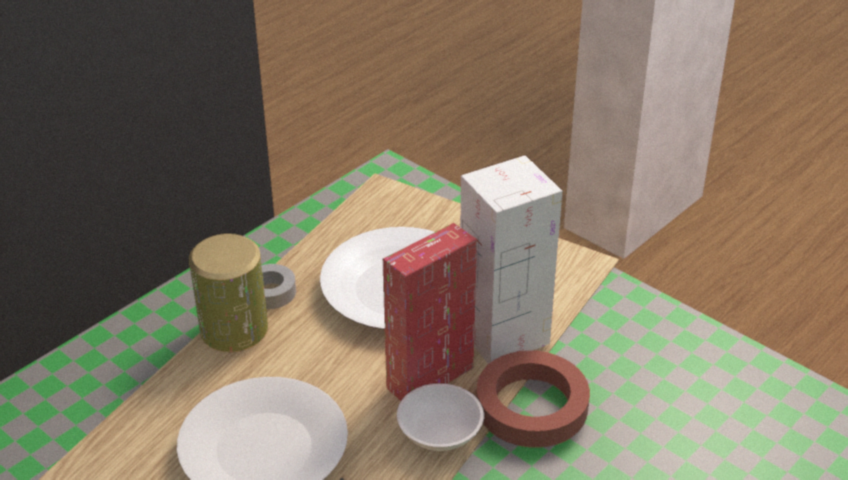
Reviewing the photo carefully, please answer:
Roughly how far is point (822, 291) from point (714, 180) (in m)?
0.429

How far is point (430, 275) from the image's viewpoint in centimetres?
119.4

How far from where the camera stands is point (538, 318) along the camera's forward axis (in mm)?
1317

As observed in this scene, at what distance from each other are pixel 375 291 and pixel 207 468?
0.309 m

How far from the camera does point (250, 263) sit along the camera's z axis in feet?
4.229

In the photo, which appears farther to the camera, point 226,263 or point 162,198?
point 162,198

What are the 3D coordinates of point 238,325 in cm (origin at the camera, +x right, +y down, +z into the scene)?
(-19.6, 9.0, 131.7)

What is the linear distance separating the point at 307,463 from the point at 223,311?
7.63 inches

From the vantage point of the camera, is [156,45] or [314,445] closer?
[314,445]

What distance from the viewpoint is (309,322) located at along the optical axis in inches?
54.36

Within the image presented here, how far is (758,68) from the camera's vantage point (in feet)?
10.929

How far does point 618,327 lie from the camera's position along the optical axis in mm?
1376

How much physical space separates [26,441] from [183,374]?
170mm

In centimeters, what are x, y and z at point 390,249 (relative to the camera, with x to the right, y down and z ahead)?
(-3.9, 1.1, 146.7)

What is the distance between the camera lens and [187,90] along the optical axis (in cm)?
170.6

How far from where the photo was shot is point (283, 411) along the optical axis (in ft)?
4.156

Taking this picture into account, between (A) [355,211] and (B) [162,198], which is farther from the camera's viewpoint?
(B) [162,198]
